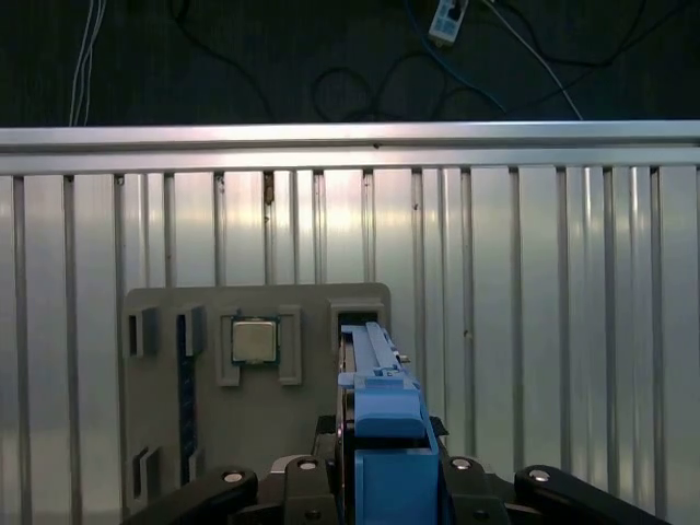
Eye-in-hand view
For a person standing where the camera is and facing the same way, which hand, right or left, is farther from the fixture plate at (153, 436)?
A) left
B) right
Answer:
B)
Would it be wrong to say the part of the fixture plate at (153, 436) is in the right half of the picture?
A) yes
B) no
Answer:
A)
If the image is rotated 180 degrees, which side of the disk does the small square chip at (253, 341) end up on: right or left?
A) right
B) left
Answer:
A)
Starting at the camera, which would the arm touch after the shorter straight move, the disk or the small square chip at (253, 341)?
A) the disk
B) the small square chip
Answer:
A)
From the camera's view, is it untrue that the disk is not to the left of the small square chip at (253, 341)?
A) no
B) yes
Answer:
A)
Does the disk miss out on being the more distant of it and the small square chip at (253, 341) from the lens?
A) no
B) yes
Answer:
B)
